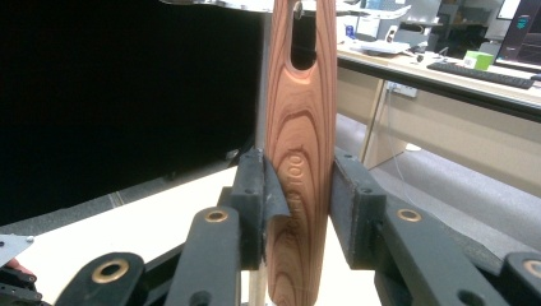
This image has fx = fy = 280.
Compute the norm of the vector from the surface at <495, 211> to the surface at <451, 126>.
Approximately 2.3 feet
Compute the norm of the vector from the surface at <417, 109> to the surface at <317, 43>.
Approximately 5.6 feet
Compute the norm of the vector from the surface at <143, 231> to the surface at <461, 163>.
Approximately 5.2 feet
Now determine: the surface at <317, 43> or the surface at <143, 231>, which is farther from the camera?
The surface at <143, 231>
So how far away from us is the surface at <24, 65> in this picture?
Approximately 2.7 feet
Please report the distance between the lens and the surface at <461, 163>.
Approximately 4.8 feet
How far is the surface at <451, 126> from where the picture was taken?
Approximately 4.8 feet
